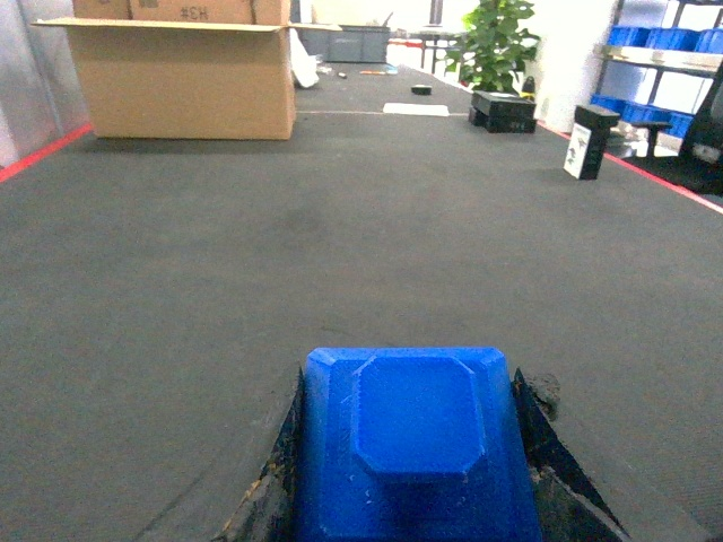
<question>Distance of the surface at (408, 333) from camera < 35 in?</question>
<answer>Yes</answer>
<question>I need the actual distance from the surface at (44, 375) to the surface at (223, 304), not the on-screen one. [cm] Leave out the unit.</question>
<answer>17.3</answer>
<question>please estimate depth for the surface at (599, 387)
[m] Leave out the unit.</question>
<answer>0.412</answer>
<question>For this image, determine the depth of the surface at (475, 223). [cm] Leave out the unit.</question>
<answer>73.3</answer>
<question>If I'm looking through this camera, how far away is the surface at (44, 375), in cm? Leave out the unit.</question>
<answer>40.3</answer>
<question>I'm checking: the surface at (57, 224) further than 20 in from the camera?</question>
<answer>Yes</answer>
